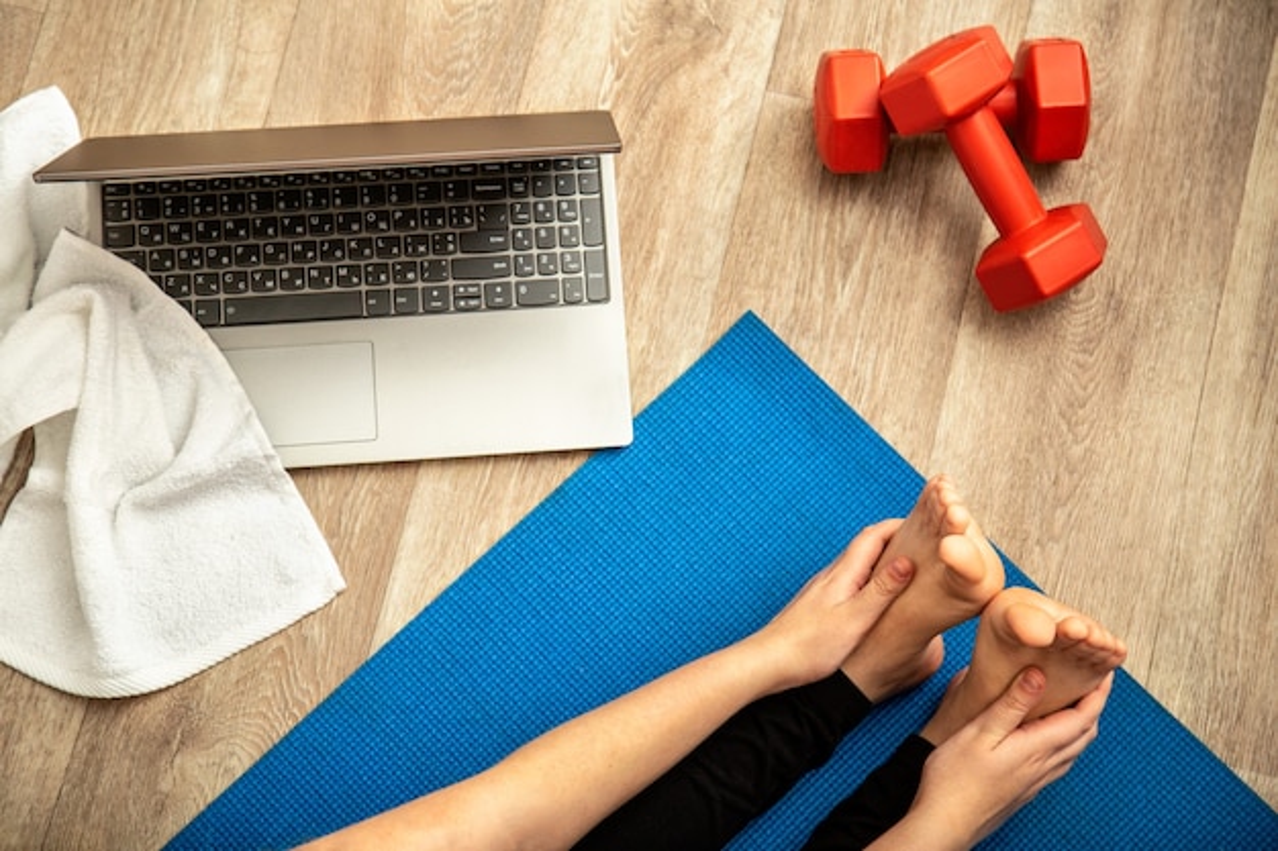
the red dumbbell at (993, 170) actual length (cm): 18.0
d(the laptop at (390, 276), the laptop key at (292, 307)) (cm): 6.7
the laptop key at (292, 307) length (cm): 9.1
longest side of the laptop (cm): 39.7
